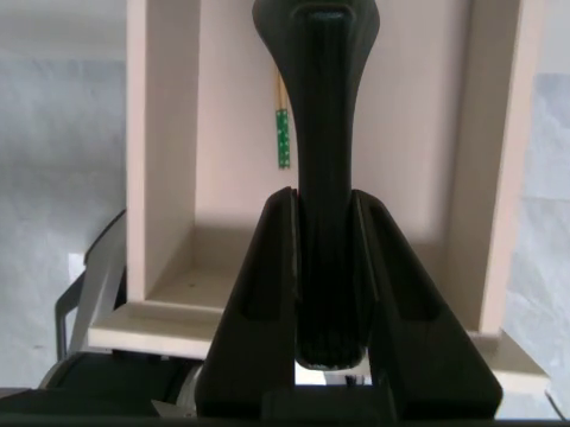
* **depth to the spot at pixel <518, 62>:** 30.5 centimeters.
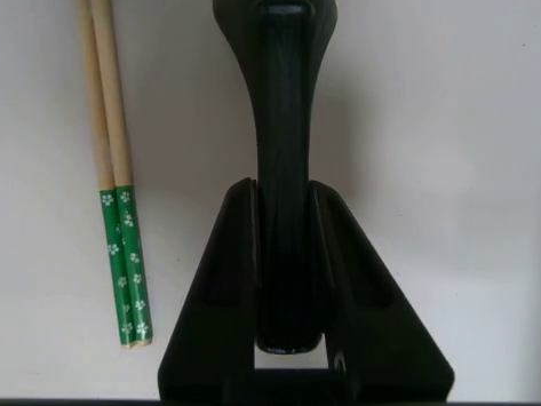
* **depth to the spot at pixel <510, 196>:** 18.5 centimeters.
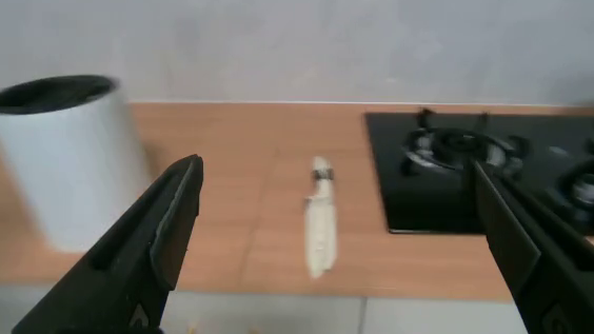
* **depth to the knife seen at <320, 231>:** 49.3 centimeters.
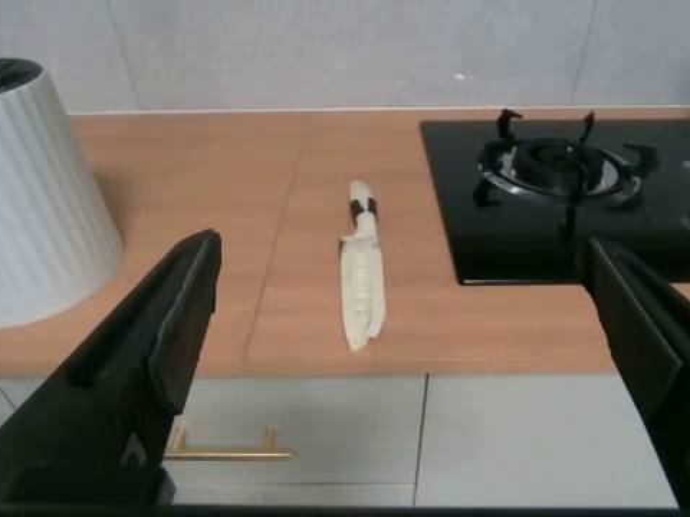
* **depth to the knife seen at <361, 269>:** 48.8 centimeters.
